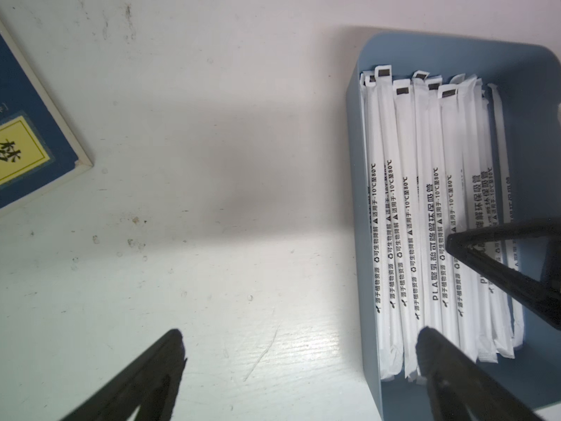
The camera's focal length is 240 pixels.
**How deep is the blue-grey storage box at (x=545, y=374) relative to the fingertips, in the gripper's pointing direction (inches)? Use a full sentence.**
The fingertips would draw even with the blue-grey storage box after a forward move of 2.3 in.

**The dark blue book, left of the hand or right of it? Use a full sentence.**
With respect to the fingers, the dark blue book is located on the left.

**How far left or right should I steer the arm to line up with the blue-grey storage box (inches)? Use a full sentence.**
Centering the tool tip on the blue-grey storage box calls for a sideways translation of 8.2 in right.

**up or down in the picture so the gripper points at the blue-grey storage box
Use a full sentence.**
From the wrist cam's viewpoint, getting the tool on the blue-grey storage box means going down.

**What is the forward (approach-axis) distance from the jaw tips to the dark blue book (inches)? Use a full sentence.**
The remaining forward travel before the fingers are even with the dark blue book is 3.3 in.

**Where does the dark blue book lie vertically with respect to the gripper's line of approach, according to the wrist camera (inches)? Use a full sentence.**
The tool-frame vertical offset from the gripper line to the dark blue book comes out to 2.0 in up.

